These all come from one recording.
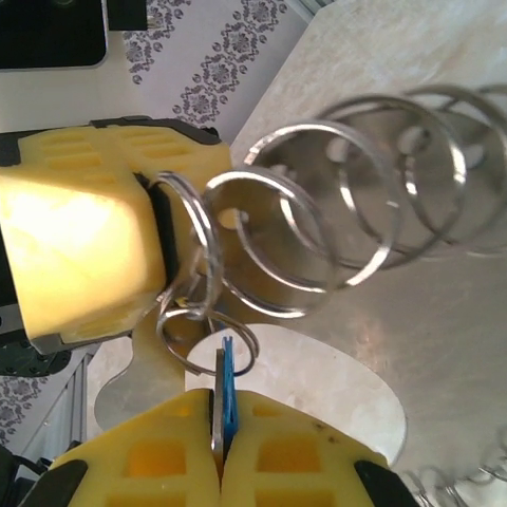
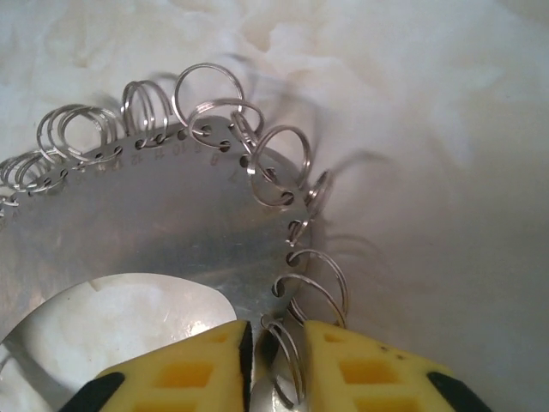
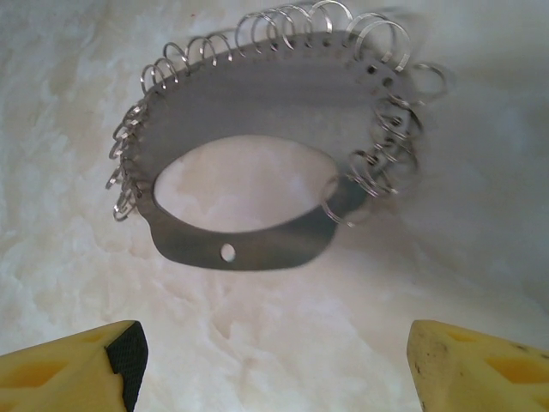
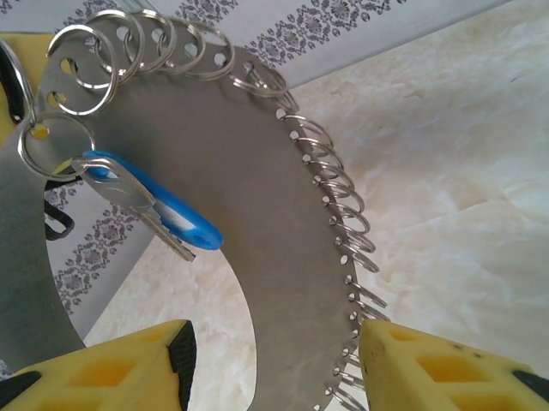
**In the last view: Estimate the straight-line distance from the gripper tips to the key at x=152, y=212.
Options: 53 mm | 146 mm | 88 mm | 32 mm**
53 mm

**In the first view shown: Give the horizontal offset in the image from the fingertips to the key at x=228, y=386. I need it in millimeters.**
right: 1 mm

